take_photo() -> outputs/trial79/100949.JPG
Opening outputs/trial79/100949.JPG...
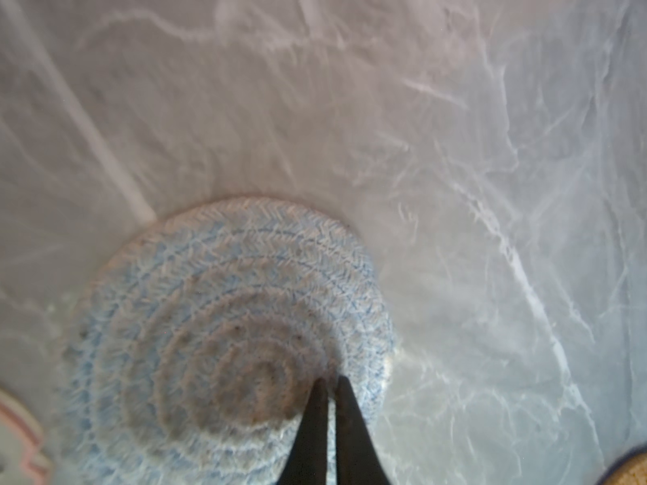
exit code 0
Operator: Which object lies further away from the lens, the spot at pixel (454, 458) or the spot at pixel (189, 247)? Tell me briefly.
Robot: The spot at pixel (454, 458), it's more distant.
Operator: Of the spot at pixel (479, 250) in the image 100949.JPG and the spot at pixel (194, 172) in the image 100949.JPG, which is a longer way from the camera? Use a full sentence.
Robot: The farther one is the spot at pixel (479, 250) in the image 100949.JPG.
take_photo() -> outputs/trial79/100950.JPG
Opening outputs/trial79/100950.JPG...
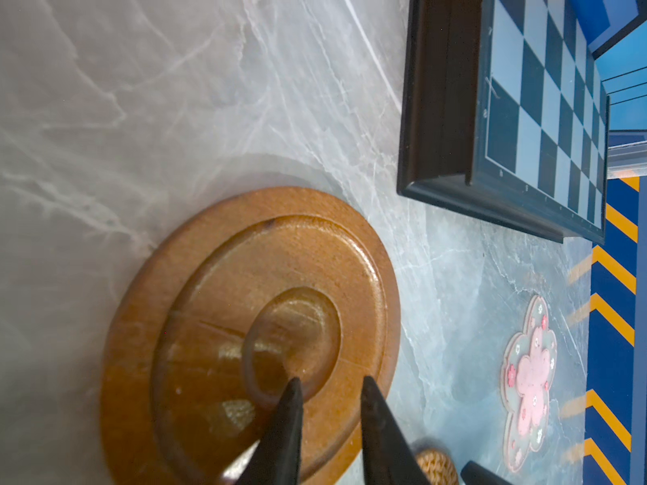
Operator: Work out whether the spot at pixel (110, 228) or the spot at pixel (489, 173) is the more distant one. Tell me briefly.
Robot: The spot at pixel (489, 173) is farther.
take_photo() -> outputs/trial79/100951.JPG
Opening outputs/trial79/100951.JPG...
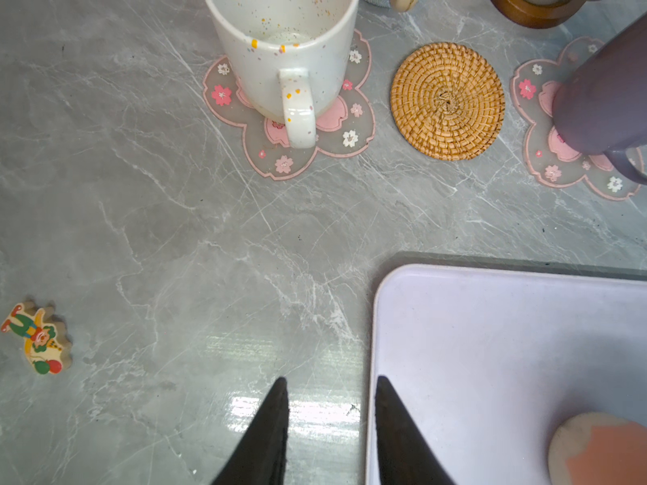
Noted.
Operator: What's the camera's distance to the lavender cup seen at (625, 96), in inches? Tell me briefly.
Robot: That's 7.6 in.
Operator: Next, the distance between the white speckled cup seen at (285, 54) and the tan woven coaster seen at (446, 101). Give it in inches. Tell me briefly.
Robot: About 6.7 in apart.
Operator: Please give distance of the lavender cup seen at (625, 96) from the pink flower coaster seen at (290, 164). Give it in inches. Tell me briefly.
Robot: Around 10.3 in, point to point.
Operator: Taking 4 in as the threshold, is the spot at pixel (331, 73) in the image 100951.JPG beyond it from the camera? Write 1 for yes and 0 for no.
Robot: 1
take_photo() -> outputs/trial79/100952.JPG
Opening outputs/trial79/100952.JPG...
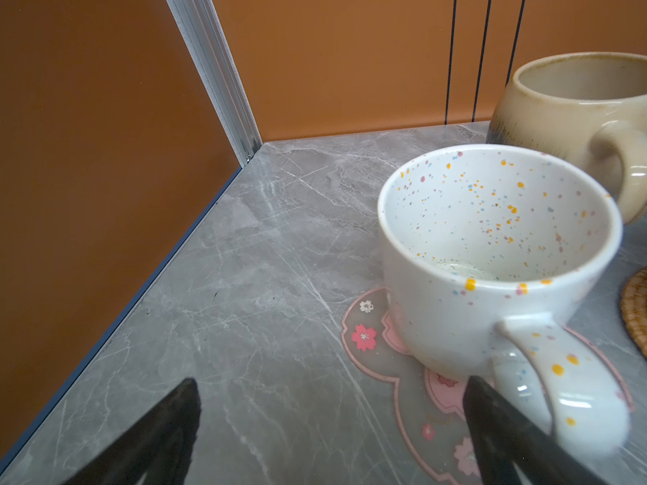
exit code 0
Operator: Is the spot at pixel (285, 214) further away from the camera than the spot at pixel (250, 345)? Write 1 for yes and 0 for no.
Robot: 1
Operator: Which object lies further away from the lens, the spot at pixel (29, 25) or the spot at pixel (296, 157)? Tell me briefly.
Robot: Looks like the spot at pixel (296, 157).
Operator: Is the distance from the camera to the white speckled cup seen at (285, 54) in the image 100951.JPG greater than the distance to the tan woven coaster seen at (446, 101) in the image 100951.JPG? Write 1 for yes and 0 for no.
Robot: 0
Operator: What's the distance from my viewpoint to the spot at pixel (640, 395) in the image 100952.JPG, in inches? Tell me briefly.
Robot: About 5.2 in.
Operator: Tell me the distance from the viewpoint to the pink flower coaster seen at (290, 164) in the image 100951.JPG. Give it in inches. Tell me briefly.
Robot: Maybe 9.3 in.
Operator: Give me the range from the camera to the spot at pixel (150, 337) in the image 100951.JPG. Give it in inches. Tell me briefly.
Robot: Its depth is about 8.8 in.
